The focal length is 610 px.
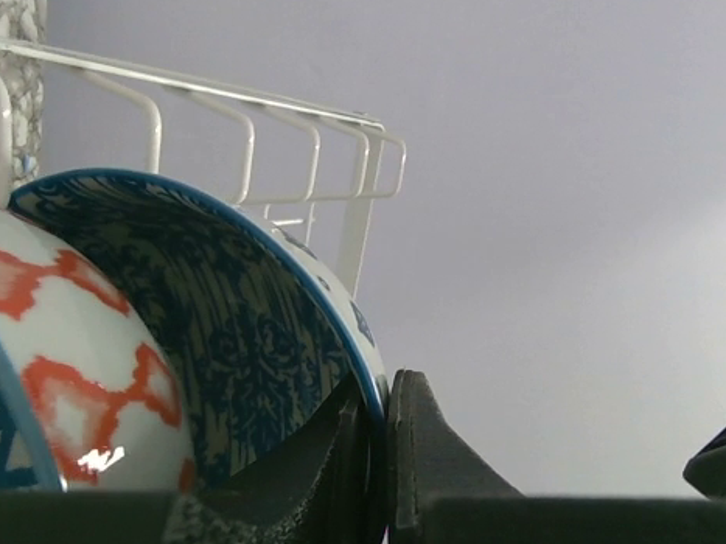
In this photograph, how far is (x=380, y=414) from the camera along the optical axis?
12.0 cm

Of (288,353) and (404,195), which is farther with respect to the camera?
(404,195)

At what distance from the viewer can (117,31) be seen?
0.512 metres

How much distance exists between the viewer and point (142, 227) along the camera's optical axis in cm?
15.9

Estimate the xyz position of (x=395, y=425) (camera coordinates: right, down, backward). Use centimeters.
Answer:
(0.6, 2.6, -10.3)

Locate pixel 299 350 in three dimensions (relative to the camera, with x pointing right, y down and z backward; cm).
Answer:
(-1.6, 2.0, -15.9)

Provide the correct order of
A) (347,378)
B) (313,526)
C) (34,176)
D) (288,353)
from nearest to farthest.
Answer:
(313,526)
(347,378)
(288,353)
(34,176)

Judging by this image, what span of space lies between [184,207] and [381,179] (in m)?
0.446

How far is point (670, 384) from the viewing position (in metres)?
0.683

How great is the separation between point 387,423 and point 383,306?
0.500 m

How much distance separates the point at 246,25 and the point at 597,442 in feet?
1.880

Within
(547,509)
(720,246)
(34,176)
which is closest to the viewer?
(547,509)

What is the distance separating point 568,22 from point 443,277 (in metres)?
0.268

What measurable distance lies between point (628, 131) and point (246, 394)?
1.827 ft

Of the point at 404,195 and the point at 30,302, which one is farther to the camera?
the point at 404,195

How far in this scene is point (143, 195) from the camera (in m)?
0.144

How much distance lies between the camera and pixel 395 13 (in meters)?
0.548

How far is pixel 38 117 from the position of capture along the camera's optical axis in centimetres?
46.2

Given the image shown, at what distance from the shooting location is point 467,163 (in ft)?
1.933

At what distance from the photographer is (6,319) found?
8.8 centimetres

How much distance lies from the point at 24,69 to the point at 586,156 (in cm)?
48.2

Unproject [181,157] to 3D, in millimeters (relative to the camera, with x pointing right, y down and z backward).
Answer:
(-156, -98, -546)

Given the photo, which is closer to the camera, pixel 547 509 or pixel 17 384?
pixel 547 509
